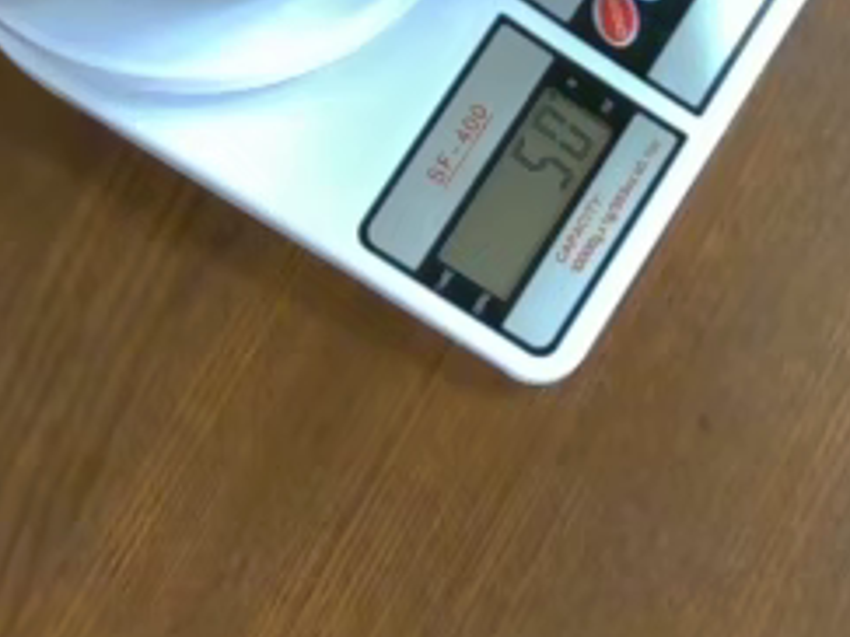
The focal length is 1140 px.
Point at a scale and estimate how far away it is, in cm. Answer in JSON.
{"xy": [459, 96], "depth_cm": 27.8}
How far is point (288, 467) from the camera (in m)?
0.289
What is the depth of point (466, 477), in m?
0.290
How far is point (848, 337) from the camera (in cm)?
29.6
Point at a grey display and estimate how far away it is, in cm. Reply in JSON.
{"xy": [550, 155], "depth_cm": 28.1}
